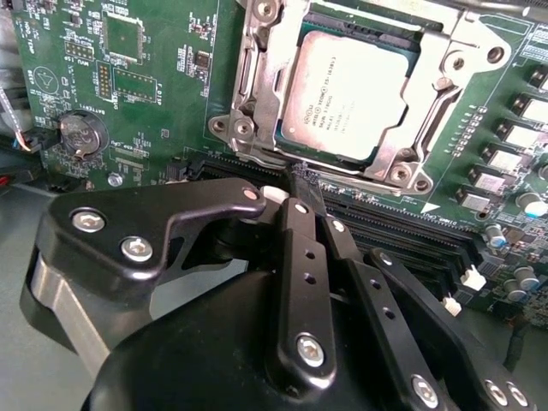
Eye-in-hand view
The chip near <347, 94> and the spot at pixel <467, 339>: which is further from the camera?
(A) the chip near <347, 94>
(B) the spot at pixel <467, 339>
(A) the chip near <347, 94>
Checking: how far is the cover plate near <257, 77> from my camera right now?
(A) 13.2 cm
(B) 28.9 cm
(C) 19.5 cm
(A) 13.2 cm
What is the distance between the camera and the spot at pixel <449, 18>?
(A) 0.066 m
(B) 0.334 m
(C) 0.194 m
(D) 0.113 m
(D) 0.113 m
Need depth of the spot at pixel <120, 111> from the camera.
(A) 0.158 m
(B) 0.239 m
(A) 0.158 m
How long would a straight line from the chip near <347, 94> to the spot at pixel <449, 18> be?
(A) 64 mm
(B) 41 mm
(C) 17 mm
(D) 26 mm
(B) 41 mm
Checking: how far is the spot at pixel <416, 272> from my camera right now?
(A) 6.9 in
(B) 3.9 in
(A) 6.9 in
